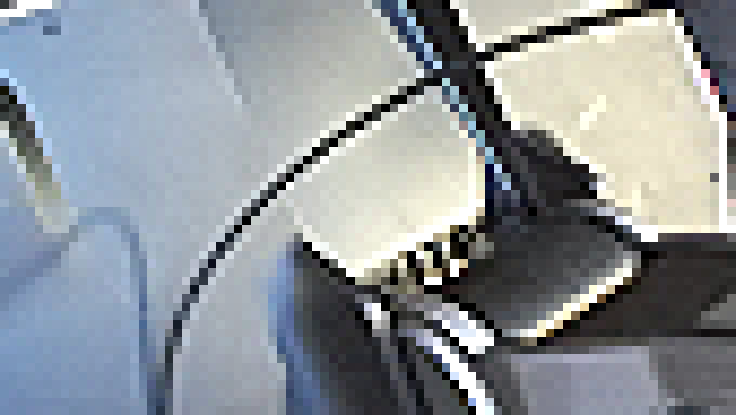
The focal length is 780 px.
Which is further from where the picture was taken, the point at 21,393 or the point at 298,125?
the point at 298,125

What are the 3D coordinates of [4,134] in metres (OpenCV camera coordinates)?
(-0.190, -0.039, 0.391)

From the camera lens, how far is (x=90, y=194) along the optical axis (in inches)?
16.17

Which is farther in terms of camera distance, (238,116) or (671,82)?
(671,82)

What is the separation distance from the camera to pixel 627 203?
0.625m

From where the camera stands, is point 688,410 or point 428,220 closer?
point 688,410

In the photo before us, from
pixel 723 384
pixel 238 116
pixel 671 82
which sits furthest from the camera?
pixel 671 82

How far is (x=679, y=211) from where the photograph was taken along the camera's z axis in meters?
0.653

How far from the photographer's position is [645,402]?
358mm

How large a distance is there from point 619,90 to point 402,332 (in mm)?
324

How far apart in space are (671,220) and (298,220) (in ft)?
1.049

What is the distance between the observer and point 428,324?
1.419 feet

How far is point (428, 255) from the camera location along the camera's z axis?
0.542 metres

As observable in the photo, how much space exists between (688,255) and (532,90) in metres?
0.199

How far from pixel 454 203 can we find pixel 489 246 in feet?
0.131

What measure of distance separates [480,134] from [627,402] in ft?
0.903

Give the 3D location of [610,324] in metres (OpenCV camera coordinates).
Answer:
(0.119, 0.058, 0.398)

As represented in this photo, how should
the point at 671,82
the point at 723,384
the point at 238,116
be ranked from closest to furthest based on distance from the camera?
the point at 723,384
the point at 238,116
the point at 671,82

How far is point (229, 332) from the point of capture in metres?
0.436

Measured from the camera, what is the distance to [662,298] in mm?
407

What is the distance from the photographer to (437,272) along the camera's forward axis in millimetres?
541

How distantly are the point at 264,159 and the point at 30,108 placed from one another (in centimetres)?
13.8

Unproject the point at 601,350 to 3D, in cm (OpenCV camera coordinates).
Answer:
(10.5, 6.5, 36.2)
